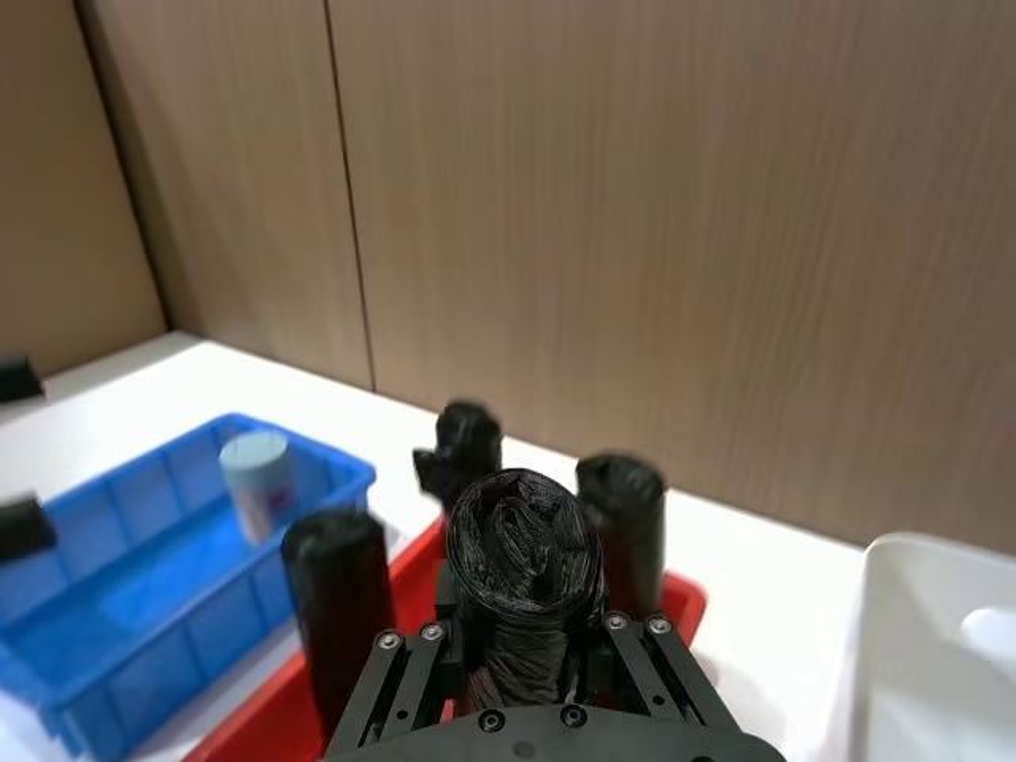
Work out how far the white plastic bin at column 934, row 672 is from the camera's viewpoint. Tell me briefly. Roughly 35.0 cm.
